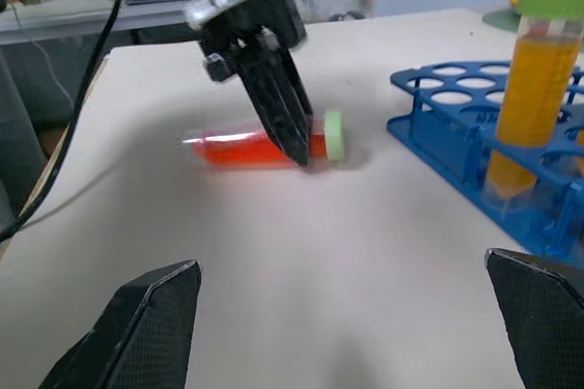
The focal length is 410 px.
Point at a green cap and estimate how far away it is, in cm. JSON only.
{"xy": [333, 128], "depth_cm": 28.6}
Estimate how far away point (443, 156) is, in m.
0.274
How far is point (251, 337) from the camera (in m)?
0.178
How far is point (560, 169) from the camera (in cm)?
21.4
